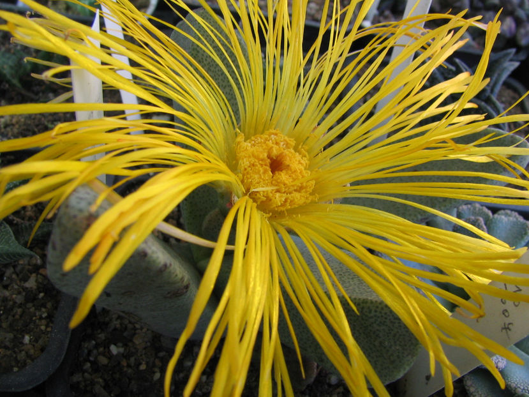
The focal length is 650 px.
The Euclidean distance from the white plant marker stake near (88, 90) to the green speckled leaf near (138, 277) measures 42 millimeters.
Of the two, the white plant marker stake near (88, 90) and the green speckled leaf near (138, 277), the one nearest the camera is the green speckled leaf.
